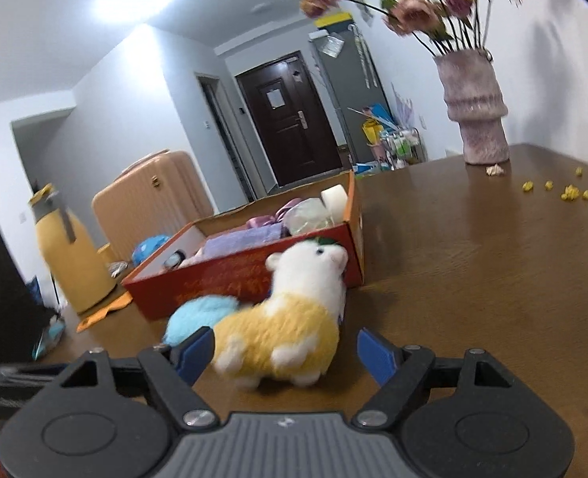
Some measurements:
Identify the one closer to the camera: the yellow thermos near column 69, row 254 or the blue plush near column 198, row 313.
I'd say the blue plush.
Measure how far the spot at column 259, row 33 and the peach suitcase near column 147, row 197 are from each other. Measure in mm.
My estimate is 4422 millimeters.
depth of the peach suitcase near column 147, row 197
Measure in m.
0.655 meters.
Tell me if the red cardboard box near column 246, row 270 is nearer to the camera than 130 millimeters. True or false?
False.
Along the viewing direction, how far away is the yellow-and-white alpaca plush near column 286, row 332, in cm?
The yellow-and-white alpaca plush near column 286, row 332 sits about 18.2 centimeters away.
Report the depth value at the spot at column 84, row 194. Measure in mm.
Roughly 3110 millimeters from the viewpoint.
